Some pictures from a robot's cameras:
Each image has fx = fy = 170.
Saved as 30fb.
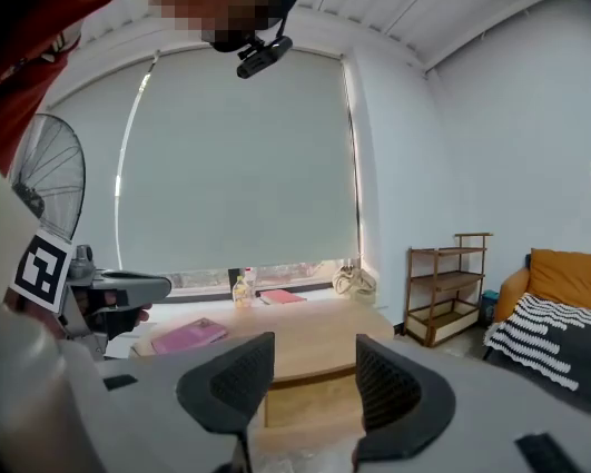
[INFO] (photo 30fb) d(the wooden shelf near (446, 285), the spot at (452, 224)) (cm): 75.5
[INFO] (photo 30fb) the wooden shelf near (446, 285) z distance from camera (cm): 81.2
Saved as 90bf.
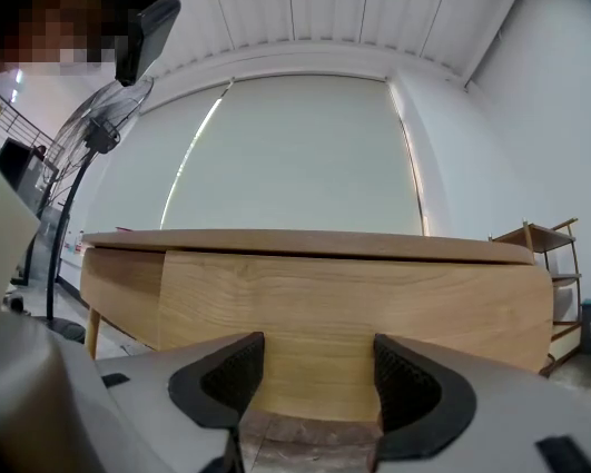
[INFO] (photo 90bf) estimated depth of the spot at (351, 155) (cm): 105.8
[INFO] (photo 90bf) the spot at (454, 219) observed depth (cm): 63.0
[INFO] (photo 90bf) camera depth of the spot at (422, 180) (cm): 90.7
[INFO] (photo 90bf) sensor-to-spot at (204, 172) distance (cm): 114.5
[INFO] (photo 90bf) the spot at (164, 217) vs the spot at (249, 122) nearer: spot at (164, 217)
